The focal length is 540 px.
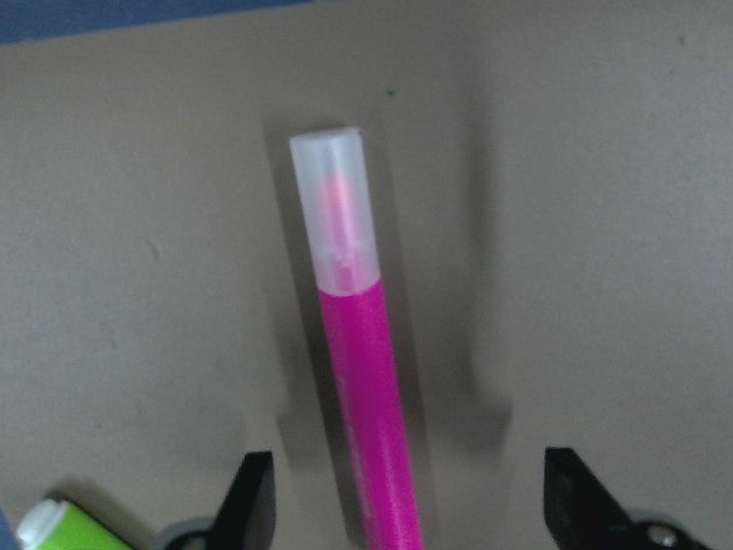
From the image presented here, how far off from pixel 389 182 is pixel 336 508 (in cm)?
9.9

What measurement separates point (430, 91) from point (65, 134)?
0.266 feet

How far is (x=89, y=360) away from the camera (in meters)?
0.14

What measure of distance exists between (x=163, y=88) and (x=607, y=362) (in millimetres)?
131

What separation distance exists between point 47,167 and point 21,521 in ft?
0.35

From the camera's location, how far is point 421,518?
16.6cm

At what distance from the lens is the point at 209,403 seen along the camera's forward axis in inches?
5.80

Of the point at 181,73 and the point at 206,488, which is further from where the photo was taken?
the point at 206,488

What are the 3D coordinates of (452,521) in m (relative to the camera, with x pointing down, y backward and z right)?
(0.076, -0.167, 0.027)

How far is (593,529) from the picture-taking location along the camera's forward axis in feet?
0.38

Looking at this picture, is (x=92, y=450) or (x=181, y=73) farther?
(x=92, y=450)

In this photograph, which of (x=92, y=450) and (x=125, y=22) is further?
(x=92, y=450)

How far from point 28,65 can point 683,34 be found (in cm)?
14.1

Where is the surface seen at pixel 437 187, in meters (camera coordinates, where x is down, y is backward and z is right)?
(-0.021, -0.128, 0.017)

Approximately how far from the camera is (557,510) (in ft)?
0.46

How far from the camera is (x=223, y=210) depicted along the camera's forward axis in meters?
0.13

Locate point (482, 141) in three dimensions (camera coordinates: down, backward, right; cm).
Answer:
(-3.1, -12.5, 2.7)

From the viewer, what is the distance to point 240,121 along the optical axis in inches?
4.74

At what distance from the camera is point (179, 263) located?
0.433ft

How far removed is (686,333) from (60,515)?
178mm

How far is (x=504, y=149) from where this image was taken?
0.412ft
